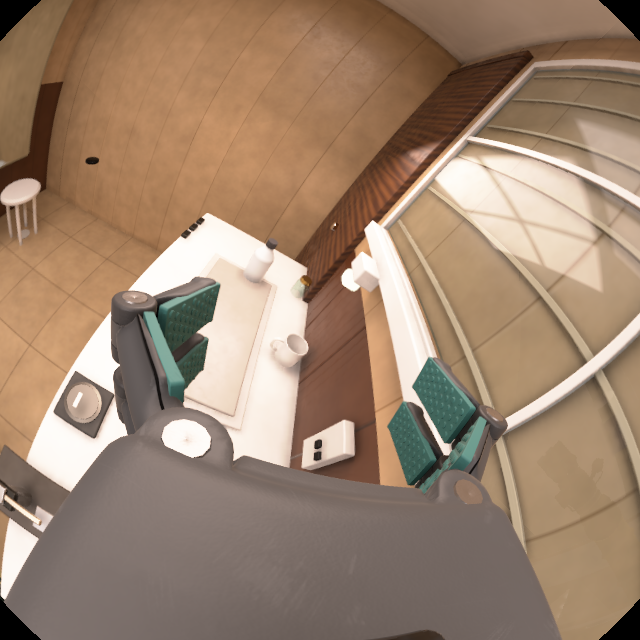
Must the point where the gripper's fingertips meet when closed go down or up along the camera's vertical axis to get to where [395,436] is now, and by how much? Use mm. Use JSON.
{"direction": "down", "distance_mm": 41}

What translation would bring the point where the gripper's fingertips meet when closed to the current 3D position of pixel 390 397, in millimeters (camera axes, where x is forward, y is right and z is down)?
(355, 144, 132)

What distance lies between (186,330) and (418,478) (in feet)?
0.392

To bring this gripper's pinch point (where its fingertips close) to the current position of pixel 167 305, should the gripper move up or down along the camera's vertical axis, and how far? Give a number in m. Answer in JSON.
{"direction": "up", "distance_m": 0.028}

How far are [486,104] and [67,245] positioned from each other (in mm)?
2888

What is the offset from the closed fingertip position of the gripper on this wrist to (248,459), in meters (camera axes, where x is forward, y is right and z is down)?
(-0.088, -0.009, 0.001)

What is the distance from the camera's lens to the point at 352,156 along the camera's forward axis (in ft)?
4.842

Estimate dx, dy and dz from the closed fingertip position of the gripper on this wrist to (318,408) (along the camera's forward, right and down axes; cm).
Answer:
(57.3, -0.1, 22.9)

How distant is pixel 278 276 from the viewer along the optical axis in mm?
1235

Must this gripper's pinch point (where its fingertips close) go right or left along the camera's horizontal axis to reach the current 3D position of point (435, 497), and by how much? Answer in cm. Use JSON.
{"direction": "right", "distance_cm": 2.6}

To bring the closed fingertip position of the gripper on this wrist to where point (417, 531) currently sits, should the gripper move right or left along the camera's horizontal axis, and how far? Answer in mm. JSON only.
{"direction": "right", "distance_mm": 18}

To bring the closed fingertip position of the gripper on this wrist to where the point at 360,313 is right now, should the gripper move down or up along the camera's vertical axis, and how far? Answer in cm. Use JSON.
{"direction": "up", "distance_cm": 4.2}

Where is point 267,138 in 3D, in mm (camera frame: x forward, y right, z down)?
(1399, -354, -1224)

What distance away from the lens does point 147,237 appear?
1.895 meters

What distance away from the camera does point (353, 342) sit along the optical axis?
2.319 ft

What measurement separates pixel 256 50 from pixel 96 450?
2114mm

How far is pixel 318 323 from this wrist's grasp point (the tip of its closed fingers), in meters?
0.872

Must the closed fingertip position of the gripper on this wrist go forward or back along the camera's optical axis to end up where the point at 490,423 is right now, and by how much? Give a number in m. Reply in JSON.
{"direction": "back", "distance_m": 0.052}

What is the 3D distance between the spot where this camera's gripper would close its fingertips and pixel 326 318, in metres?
0.827

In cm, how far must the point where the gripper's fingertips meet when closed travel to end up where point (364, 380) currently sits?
48.3
